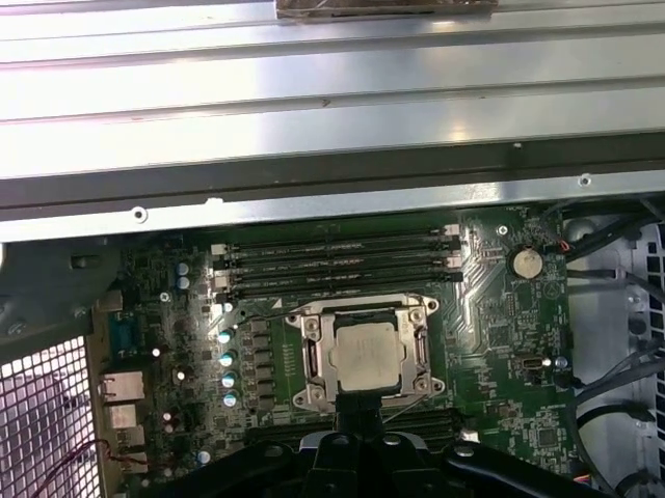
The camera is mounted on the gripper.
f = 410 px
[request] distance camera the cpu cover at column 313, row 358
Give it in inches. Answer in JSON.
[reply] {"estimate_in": 10.7}
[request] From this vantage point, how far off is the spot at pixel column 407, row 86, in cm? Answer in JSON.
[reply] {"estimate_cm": 30.1}
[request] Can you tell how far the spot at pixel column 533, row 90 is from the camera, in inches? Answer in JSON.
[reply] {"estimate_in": 12.0}
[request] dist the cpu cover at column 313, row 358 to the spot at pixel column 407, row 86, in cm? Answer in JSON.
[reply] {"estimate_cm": 20.5}
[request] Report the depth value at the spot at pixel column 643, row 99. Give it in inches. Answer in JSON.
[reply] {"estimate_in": 12.1}
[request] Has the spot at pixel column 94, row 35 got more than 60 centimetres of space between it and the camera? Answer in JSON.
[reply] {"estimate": false}
